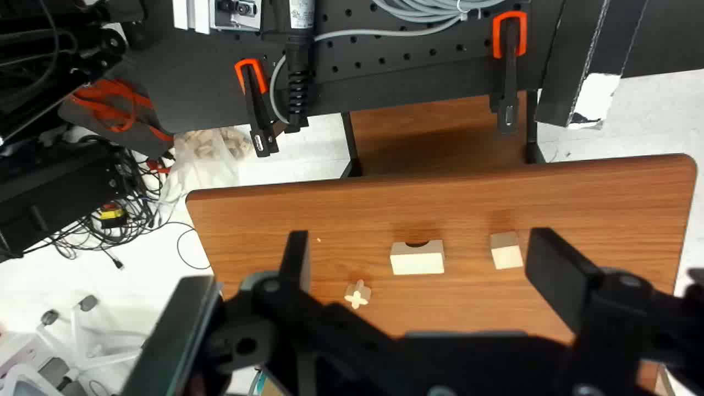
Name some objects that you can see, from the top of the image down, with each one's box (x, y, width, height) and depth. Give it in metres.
- black orange clamp: [490, 11, 37, 124], 0.359 m
- black orange clamp: [234, 58, 49, 99], 0.452 m
- orange strap: [71, 80, 102, 61], 1.128 m
- plastic bag: [161, 127, 92, 75], 1.342 m
- wooden cube: [490, 232, 33, 38], 0.452 m
- white office chair base: [36, 296, 105, 76], 2.233 m

